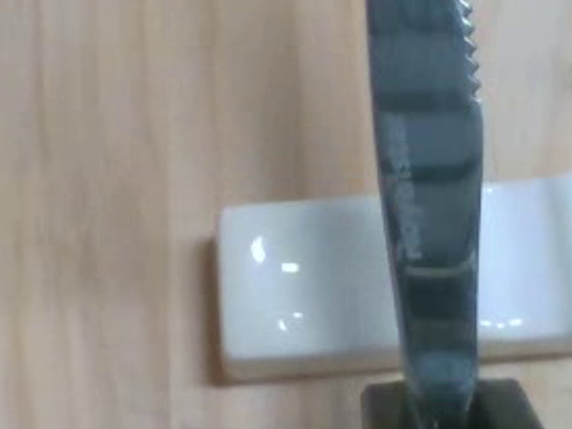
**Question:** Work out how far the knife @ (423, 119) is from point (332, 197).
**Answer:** ~3.5 inches.

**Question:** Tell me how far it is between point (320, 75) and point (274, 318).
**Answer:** ~2.3 inches.

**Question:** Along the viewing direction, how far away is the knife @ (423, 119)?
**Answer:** ~6.6 inches.

